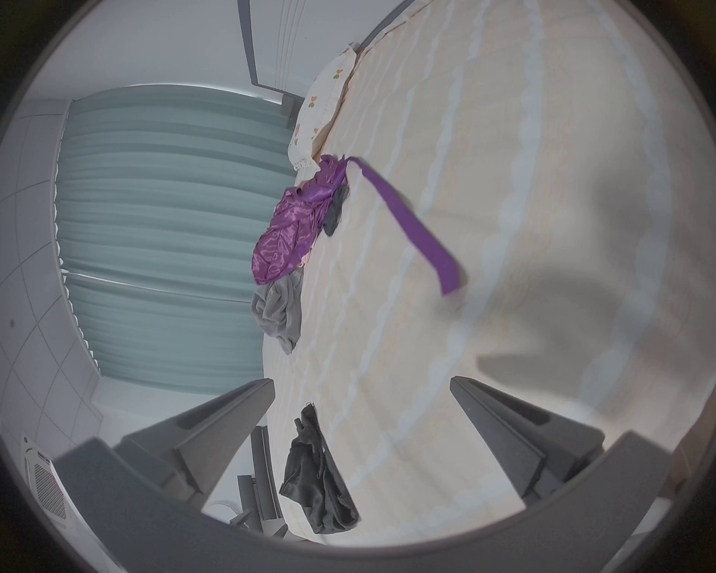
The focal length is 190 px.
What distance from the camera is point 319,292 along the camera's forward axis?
35.2cm

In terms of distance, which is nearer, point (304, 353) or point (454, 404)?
point (454, 404)

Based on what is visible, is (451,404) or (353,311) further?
(353,311)

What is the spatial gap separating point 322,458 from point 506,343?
0.312 metres

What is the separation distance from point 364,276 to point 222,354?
2.360 m

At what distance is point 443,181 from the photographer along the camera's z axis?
0.132m

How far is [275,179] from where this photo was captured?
1.291 meters

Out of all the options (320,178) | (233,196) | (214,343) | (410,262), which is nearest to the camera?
(410,262)

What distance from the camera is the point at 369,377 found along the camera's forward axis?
0.186 meters

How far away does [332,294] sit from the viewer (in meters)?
0.298

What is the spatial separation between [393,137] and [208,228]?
5.344 feet

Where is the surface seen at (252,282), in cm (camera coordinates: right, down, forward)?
(-94.2, -3.4, 160.1)

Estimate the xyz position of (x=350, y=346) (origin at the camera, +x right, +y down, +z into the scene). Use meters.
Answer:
(-0.008, 0.071, 0.227)

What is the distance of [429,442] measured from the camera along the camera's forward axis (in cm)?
11.1

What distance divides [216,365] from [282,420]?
195.9 cm

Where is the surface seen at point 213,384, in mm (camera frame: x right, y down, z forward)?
(-1882, 1268, 1987)

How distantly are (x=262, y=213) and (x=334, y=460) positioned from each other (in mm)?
1593

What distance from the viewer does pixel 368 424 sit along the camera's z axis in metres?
0.174

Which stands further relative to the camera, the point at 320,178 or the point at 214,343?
the point at 214,343

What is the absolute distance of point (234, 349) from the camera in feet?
6.157

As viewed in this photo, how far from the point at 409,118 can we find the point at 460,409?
0.902ft

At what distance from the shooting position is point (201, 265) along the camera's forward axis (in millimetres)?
1351

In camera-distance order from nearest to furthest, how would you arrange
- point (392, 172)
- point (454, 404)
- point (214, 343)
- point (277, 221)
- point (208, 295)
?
point (454, 404) < point (392, 172) < point (277, 221) < point (208, 295) < point (214, 343)
